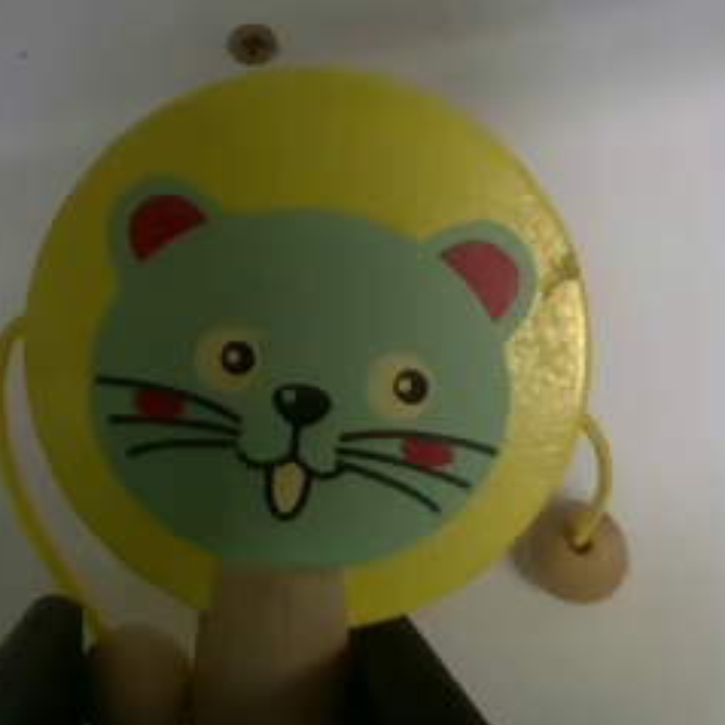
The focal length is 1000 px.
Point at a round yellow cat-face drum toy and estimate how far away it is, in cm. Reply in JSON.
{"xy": [306, 321], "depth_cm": 8.5}
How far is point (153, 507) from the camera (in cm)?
8.7
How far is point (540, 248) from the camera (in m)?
0.087
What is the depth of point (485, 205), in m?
0.087
